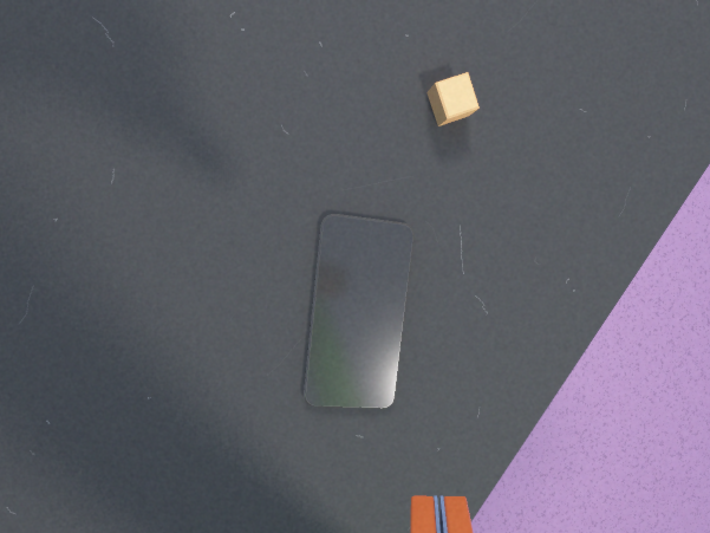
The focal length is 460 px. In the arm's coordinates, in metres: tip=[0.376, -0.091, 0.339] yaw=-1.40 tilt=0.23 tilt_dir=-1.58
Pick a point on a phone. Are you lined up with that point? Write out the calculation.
Phone: at (358, 312)
Going straight down, the gripper lands at: (353, 331)
Error right in the picture ≈ 0.005 m
Error up in the picture ≈ 0.014 m
Picture right, in the arm's axes = (cos(yaw), sin(yaw)) = (cos(-1.40), sin(-1.40)) = (0.170, -0.985)
Picture up, in the arm's axes = (-sin(yaw), cos(yaw)) = (0.985, 0.170)
Move = error right × picture right + error up × picture up = 0.005 × (0.170, -0.985) + 0.014 × (0.985, 0.170) = (0.015, -0.003) m
Target = tip + move = (0.376, -0.091) + (0.015, -0.003) = (0.391, -0.094) m
Length of the move = √(0.015² + (-0.003)²) = 0.015 m
Lined up (within 0.02 m)? 0.015 < 0.02, so yes
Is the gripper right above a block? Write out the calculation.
Block: at (453, 99)
Going straight down, the gripper lands at: (353, 331)
Error right in the picture ≈ 0.073 m
Error up in the picture ≈ 0.175 m
Picture right, in the arm's axes = (cos(yaw), sin(yaw)) = (cos(-1.40), sin(-1.40)) = (0.170, -0.985)
Picture up, in the arm's axes = (-sin(yaw), cos(yaw)) = (0.985, 0.170)
Move = error right × picture right + error up × picture up = 0.073 × (0.170, -0.985) + 0.175 × (0.985, 0.170) = (0.185, -0.042) m
Target = tip + move = (0.376, -0.091) + (0.185, -0.042) = (0.561, -0.133) m
Length of the move = √(0.185² + (-0.042)²) = 0.190 m
Lined up (within 0.02 m)? 0.190 ≥ 0.02, so no
